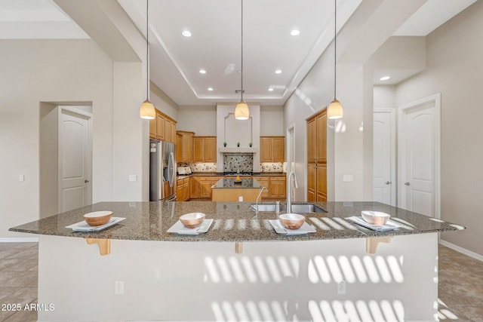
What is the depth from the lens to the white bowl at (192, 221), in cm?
138.4
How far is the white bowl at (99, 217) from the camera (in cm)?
143.1
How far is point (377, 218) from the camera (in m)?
1.465
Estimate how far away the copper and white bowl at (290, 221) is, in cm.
138.0
